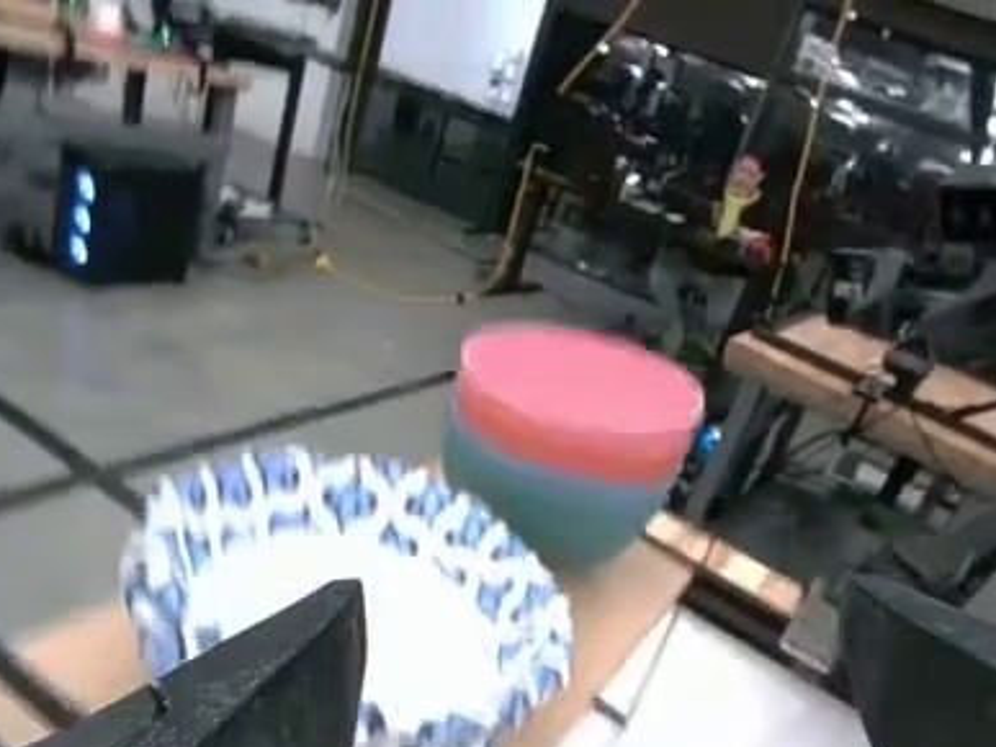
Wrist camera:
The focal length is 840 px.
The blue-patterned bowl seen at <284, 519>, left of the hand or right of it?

left

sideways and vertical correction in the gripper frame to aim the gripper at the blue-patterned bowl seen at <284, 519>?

Left 13.3 centimeters and down 10.7 centimeters.

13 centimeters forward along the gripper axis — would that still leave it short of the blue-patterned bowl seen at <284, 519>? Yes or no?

Yes.

